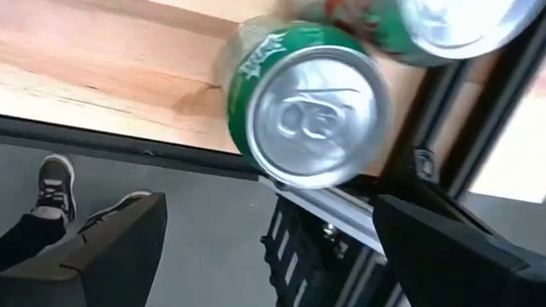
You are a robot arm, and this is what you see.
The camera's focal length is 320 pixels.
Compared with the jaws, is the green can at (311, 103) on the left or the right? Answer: right
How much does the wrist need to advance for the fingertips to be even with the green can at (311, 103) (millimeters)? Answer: about 27 mm
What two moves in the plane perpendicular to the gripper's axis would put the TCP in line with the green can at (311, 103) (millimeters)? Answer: 14 mm to the right; 30 mm up
